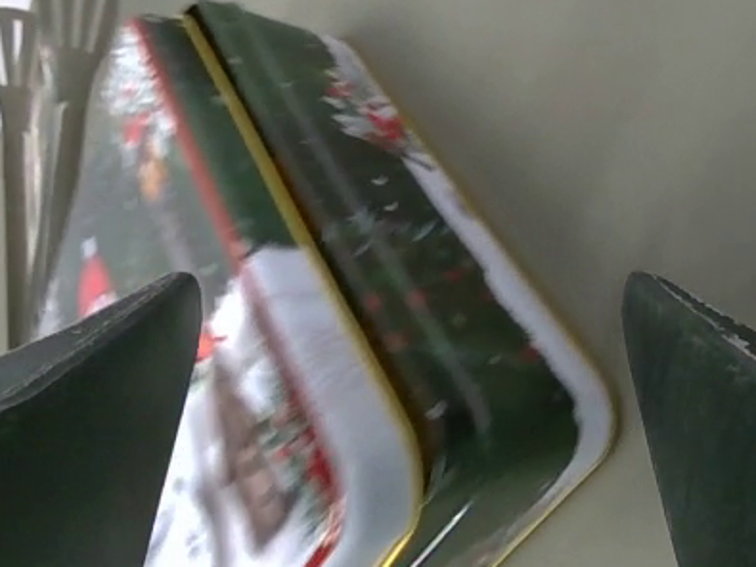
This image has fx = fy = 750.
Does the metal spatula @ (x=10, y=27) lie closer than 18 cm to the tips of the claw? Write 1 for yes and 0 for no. 0
